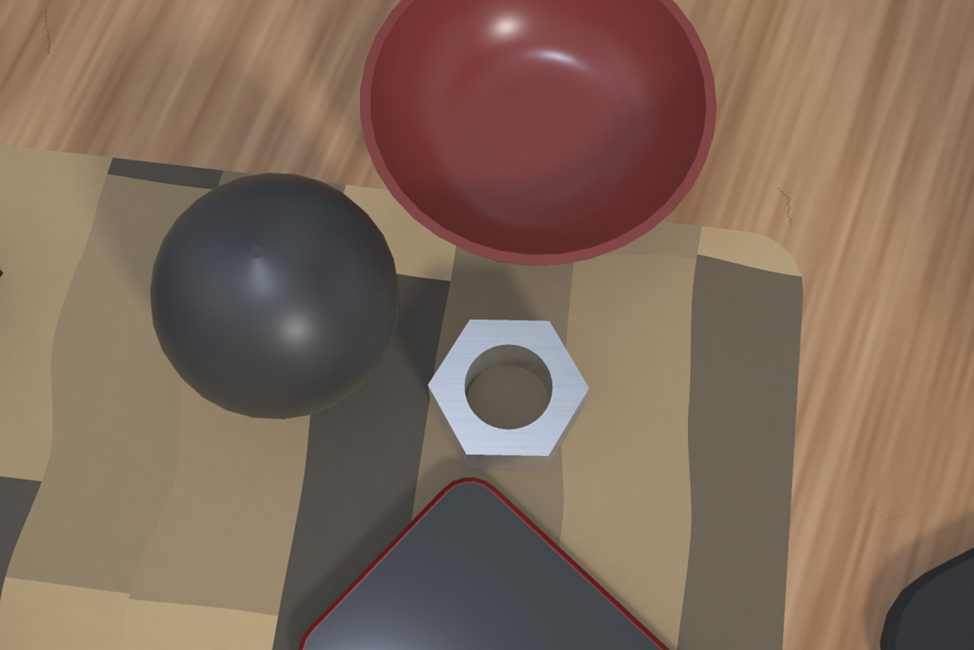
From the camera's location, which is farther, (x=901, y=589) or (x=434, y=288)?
(x=434, y=288)

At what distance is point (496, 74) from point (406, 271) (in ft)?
0.226

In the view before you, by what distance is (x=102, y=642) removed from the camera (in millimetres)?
375

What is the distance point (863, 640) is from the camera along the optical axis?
1.229ft

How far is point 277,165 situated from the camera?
419 millimetres

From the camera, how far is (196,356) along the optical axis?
0.346 metres

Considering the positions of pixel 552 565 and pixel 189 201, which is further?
pixel 189 201

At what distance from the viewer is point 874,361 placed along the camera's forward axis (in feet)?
1.310

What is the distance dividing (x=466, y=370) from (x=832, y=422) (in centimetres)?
10.8

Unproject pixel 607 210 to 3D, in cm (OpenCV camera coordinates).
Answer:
(3.6, -3.4, 40.6)

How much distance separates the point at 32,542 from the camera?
15.09 inches

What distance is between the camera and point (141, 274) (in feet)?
1.338

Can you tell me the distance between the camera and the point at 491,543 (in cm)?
37.5

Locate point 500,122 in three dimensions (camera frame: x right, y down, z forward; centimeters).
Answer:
(0.4, -6.2, 41.9)

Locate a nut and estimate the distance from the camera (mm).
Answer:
[518,351], 384 mm

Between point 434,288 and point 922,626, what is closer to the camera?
point 922,626

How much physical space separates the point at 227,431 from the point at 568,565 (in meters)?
0.105

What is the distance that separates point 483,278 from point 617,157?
0.056 metres
